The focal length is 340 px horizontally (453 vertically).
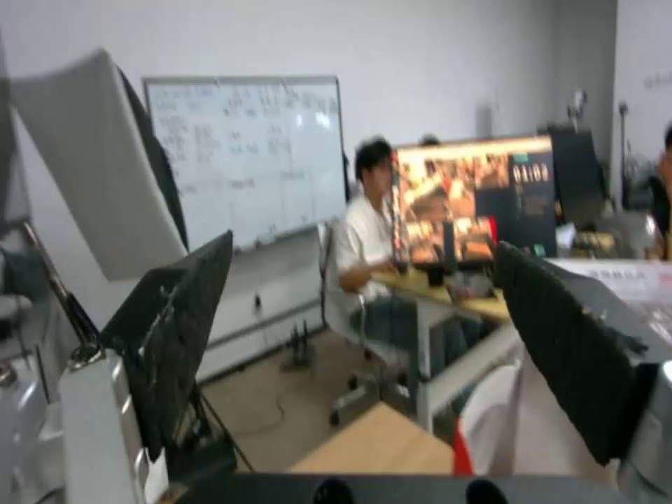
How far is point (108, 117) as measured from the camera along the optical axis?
3.908 ft

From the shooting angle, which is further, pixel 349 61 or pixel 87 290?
pixel 349 61

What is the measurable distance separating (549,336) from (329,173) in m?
3.212

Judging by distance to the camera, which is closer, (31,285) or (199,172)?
(31,285)

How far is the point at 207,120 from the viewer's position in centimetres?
255.5

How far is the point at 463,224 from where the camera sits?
1.315 m

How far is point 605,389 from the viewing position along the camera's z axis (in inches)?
3.13

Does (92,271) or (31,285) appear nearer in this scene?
(31,285)

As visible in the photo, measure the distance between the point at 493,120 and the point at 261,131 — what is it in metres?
3.246

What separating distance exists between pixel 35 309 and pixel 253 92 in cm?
180.6

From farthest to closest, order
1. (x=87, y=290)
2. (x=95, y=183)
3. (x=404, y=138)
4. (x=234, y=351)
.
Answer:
1. (x=404, y=138)
2. (x=234, y=351)
3. (x=87, y=290)
4. (x=95, y=183)

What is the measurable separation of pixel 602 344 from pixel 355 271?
1827 mm

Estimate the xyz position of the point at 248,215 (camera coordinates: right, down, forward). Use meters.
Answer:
(-0.713, -0.234, 2.795)

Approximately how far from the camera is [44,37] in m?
2.110

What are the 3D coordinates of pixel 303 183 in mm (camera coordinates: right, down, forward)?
(-293, -478, 3094)

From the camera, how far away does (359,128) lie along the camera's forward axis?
3.417 meters

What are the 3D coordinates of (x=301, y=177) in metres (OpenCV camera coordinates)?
(-0.310, -0.513, 3.076)

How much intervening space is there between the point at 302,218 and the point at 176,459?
1.740 meters

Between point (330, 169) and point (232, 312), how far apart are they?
1.333 metres

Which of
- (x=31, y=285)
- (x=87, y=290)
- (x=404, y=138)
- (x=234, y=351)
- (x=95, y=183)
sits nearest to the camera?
(x=95, y=183)

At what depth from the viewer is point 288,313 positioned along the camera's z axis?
10.456ft

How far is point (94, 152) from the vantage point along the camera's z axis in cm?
126.1

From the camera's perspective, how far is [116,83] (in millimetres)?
1139
